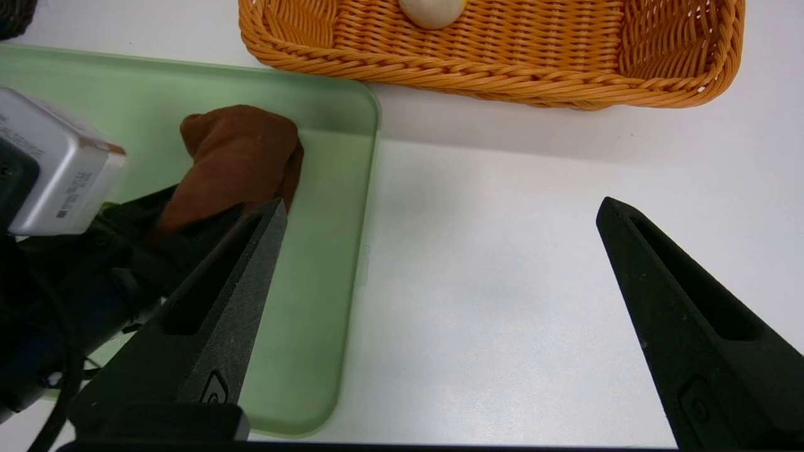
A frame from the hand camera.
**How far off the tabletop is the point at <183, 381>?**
24.4 centimetres

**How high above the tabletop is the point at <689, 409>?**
22.6 centimetres

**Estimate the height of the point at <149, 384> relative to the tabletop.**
24.4 centimetres

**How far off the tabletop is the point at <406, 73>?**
8.8 centimetres

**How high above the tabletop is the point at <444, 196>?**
0.0 centimetres

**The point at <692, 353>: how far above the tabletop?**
22.9 centimetres

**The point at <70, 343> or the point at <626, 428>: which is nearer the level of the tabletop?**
the point at <626, 428>

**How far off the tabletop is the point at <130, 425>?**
25.2 centimetres

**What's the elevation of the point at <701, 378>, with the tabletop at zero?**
23.1 centimetres

